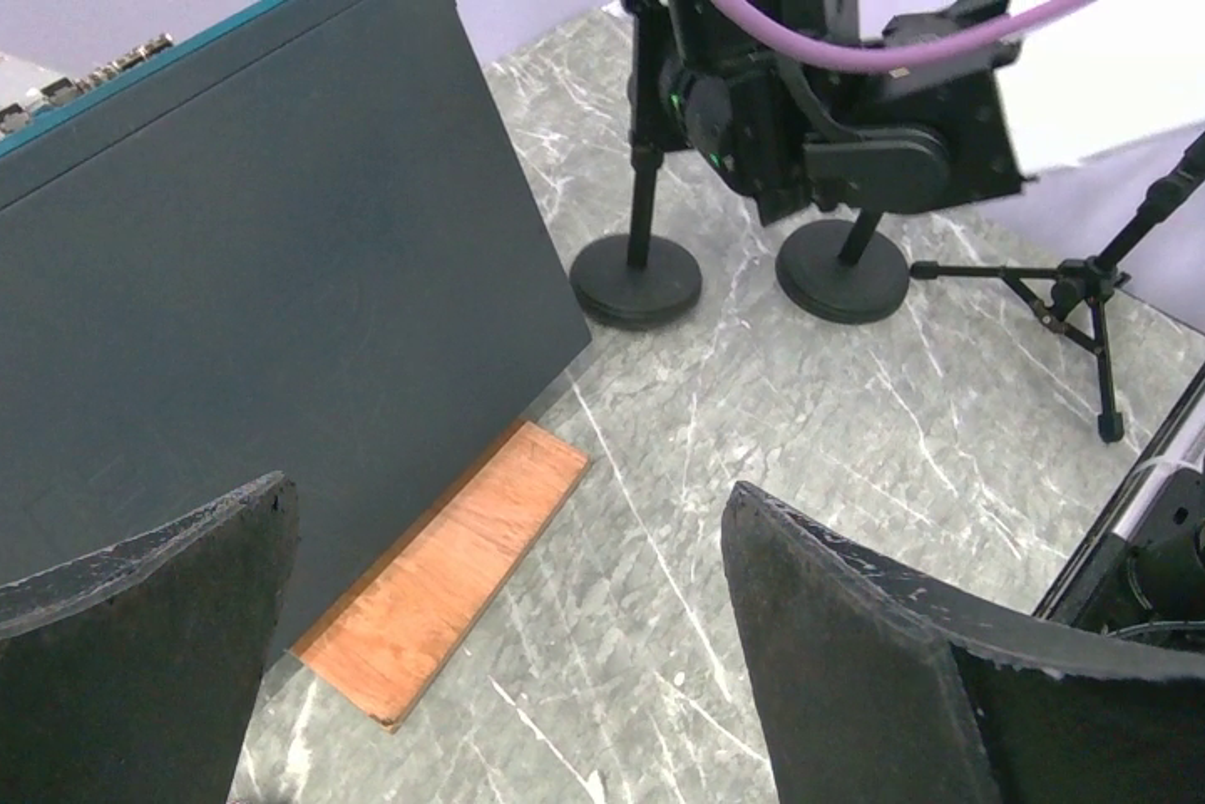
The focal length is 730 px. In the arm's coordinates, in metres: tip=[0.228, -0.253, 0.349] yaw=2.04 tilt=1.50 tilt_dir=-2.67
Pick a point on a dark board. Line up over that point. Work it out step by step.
Dark board: at (246, 250)
Spot straight below the gripper: (528, 763)
Gap right in the picture ≈ -0.141 m
Gap up in the picture ≈ 0.195 m
Picture right, in the arm's axes = (cos(yaw), sin(yaw)) = (cos(2.04), sin(2.04)) = (-0.452, 0.892)
Picture up, in the arm's axes = (-sin(yaw), cos(yaw)) = (-0.892, -0.452)
Move = gap right × picture right + gap up × picture up = -0.141 × (-0.452, 0.892) + 0.195 × (-0.892, -0.452) = (-0.110, -0.214) m
Target = tip + move = (0.228, -0.253) + (-0.110, -0.214) = (0.118, -0.467) m
Length of the move = √((-0.110)² + (-0.214)²) = 0.241 m
Already lined up (within 0.02 m)? 0.241 ≥ 0.02, so no
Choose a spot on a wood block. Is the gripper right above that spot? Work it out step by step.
Wood block: at (380, 645)
Spot straight below the gripper: (528, 763)
Gap right in the picture ≈ -0.093 m
Gap up in the picture ≈ 0.063 m
Picture right, in the arm's axes = (cos(yaw), sin(yaw)) = (cos(2.04), sin(2.04)) = (-0.452, 0.892)
Picture up, in the arm's axes = (-sin(yaw), cos(yaw)) = (-0.892, -0.452)
Move = gap right × picture right + gap up × picture up = -0.093 × (-0.452, 0.892) + 0.063 × (-0.892, -0.452) = (-0.014, -0.111) m
Target = tip + move = (0.228, -0.253) + (-0.014, -0.111) = (0.214, -0.364) m
Length of the move = √((-0.014)² + (-0.111)²) = 0.112 m
Lined up (within 0.02 m)? 0.112 ≥ 0.02, so no
